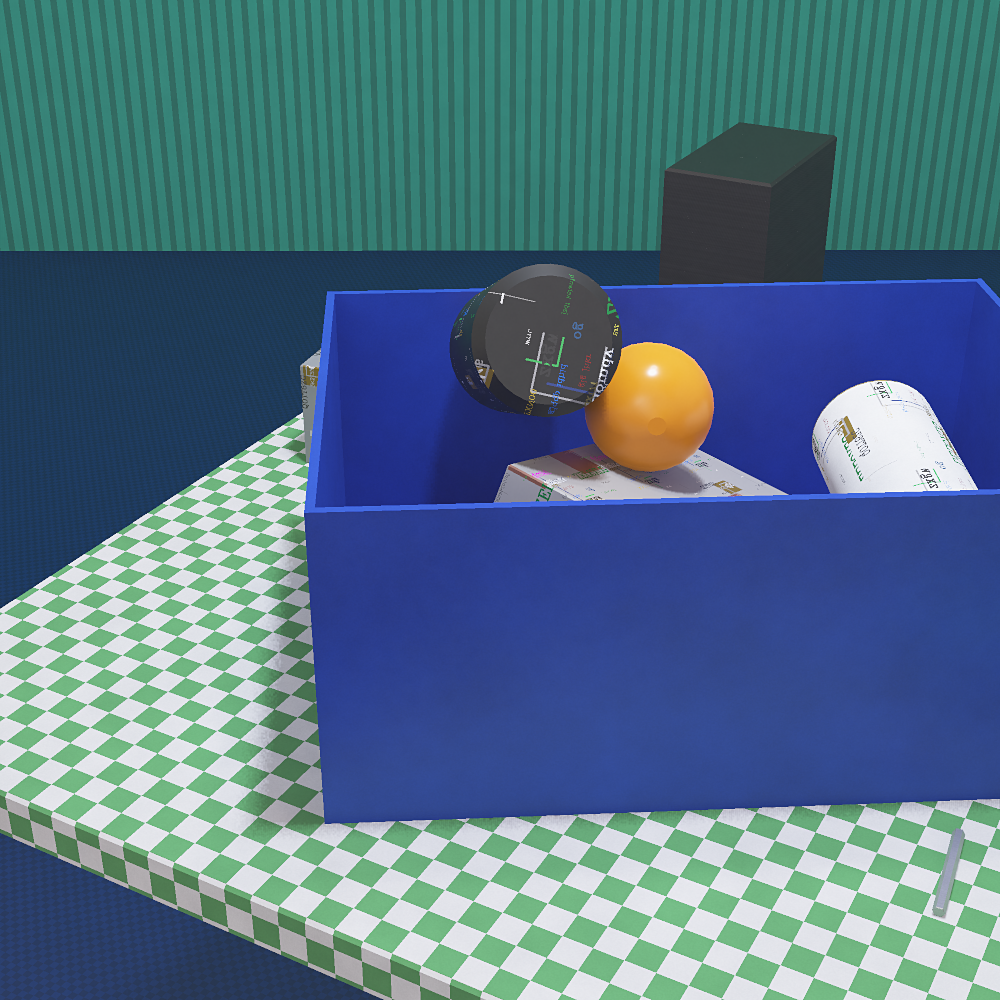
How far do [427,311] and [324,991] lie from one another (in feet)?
3.351

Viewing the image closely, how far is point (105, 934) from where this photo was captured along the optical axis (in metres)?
1.761

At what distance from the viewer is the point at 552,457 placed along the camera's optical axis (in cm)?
79.5

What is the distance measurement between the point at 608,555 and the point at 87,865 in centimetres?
29.9

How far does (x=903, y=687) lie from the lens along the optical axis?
0.732 meters

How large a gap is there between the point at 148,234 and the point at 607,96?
1.123m

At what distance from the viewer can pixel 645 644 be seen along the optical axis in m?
0.712

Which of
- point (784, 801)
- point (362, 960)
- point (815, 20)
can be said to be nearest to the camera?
point (362, 960)

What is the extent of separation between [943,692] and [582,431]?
0.293 meters

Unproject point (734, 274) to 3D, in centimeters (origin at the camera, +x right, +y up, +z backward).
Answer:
(34.6, 33.3, -231.8)

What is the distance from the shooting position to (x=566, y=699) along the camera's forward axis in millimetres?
724

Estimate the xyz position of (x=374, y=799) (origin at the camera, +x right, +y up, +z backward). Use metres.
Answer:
(-0.059, -0.142, -0.745)

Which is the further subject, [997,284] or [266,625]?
[997,284]

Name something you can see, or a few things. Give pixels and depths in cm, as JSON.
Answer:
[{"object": "jar", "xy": [537, 342], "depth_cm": 74.4}]

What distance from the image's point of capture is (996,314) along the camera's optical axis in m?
0.882

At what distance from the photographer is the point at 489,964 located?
671 millimetres

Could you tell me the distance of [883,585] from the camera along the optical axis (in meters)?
0.704

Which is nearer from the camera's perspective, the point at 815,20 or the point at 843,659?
the point at 843,659
